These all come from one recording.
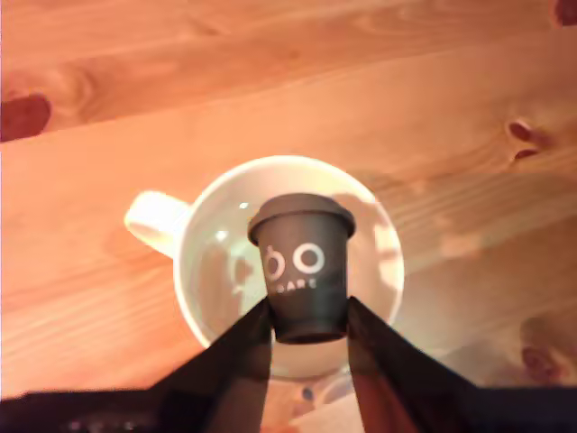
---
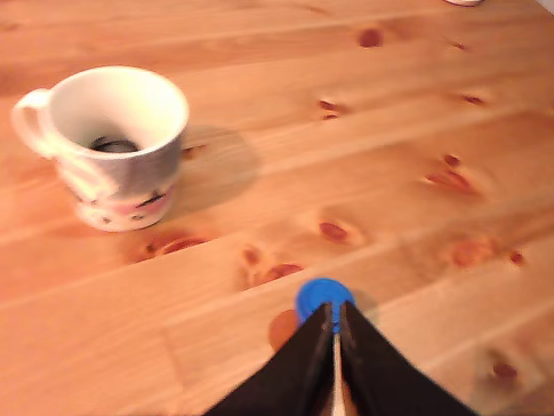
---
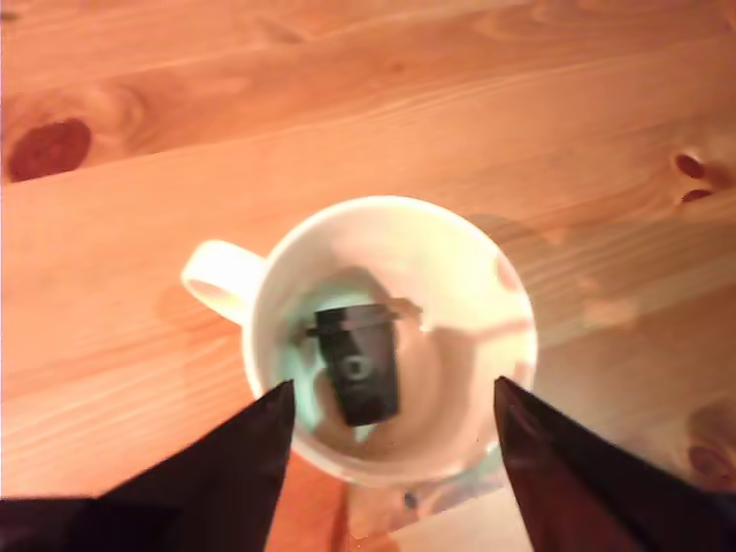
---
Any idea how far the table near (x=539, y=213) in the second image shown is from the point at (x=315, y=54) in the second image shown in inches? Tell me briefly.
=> 10.7 inches
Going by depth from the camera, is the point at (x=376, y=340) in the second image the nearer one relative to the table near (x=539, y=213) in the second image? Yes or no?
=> Yes
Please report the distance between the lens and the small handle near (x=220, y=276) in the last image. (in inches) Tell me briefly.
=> 6.1 inches, roughly.
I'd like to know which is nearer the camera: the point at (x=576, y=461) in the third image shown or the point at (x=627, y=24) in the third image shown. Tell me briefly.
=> The point at (x=576, y=461) in the third image shown is the nearer one.
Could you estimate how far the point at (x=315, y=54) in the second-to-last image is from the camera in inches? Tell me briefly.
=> About 21.2 inches.
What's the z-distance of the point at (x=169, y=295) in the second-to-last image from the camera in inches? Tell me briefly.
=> The point at (x=169, y=295) in the second-to-last image sits about 13.4 inches away.
